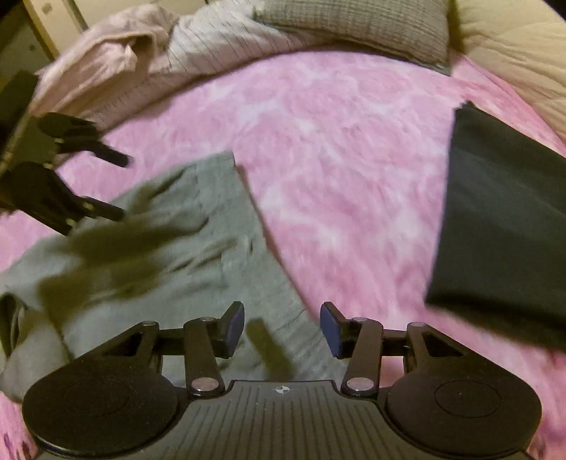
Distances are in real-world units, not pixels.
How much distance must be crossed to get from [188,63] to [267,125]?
299mm

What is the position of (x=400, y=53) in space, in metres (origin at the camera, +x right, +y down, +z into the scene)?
(0.229, -0.357, 0.345)

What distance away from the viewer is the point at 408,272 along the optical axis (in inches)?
7.44

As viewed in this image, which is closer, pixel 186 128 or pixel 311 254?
pixel 311 254

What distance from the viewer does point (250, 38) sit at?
1.365 ft

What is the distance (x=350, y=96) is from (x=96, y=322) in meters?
0.422

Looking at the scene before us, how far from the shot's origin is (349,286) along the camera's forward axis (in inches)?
7.71

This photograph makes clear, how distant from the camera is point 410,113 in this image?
10.80 inches

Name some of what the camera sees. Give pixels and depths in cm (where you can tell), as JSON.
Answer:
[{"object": "pants", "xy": [198, 247], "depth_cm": 25.4}, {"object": "grey ribbed pillow", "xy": [353, 25]}, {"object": "beige quilt", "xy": [512, 46]}, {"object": "folded dark garment", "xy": [502, 230], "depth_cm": 15.8}]

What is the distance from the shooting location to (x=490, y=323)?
14.9 centimetres

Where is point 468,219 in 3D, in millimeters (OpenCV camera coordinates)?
(157, -25, 175)

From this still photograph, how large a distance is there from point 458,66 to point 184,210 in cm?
52.2

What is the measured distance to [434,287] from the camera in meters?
0.170

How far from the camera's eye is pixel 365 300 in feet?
0.615

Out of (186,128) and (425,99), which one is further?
(186,128)

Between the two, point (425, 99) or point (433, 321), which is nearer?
point (433, 321)

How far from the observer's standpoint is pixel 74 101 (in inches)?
16.32

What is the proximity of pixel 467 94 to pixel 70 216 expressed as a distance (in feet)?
1.705
